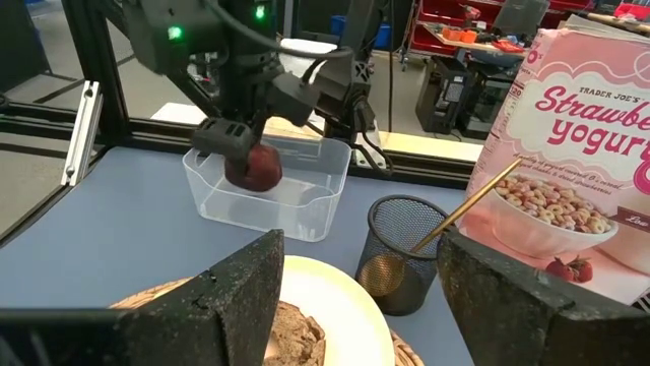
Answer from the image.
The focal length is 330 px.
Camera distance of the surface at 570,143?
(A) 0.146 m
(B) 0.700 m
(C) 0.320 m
C

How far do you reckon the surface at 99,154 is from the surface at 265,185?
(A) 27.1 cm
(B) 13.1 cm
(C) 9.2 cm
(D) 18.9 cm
A

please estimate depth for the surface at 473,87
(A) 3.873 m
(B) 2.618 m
B

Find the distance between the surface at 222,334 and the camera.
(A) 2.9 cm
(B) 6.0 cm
B

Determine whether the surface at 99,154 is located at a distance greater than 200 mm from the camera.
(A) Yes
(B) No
A

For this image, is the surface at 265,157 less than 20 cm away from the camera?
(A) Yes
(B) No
B

